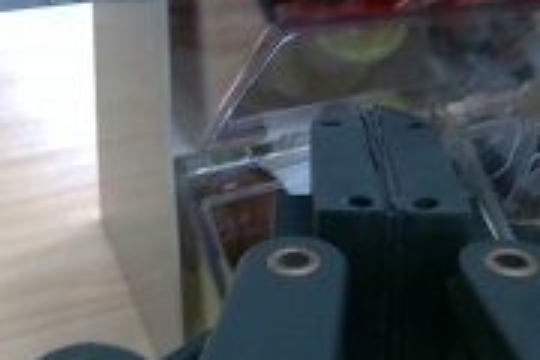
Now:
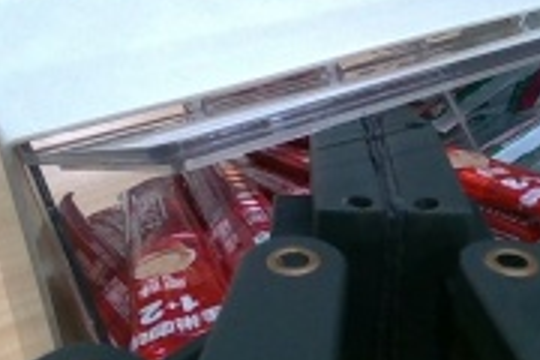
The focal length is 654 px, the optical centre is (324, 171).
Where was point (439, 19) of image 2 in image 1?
out of view
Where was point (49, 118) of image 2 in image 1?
out of view
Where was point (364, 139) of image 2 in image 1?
on the gripper
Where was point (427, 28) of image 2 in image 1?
out of view
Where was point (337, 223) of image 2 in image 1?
on the gripper
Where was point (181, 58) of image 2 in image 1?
out of view
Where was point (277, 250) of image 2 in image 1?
on the gripper
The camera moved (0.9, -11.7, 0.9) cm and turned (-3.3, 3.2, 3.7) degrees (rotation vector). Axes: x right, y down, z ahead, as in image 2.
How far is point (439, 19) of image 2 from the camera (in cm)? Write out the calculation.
Match in image 1: out of view, so can't triangulate
Depth by eye: about 21.5 cm
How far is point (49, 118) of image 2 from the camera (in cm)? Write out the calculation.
Match in image 1: out of view, so can't triangulate
Depth by eye: about 14.9 cm
